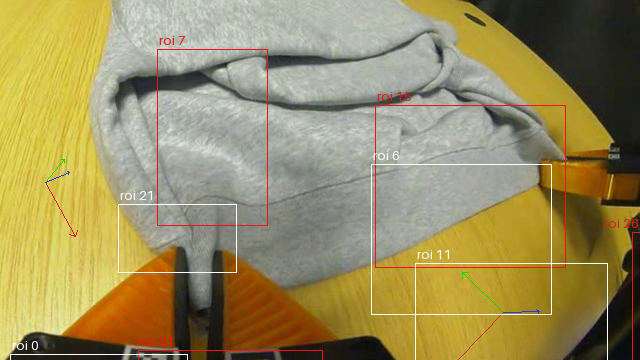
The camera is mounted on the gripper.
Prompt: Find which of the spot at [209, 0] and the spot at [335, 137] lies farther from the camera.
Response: spot at [209, 0]

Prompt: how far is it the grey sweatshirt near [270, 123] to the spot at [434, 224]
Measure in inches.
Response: 4.8

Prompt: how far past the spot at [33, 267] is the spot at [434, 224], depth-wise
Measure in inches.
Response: 3.8

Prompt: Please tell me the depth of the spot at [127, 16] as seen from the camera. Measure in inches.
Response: 7.3

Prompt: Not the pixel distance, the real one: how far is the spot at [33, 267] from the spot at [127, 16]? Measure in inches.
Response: 7.9

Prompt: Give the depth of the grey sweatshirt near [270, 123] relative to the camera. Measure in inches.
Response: 7.0

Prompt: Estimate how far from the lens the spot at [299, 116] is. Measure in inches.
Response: 7.6

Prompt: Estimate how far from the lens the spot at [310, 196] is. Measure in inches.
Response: 7.0

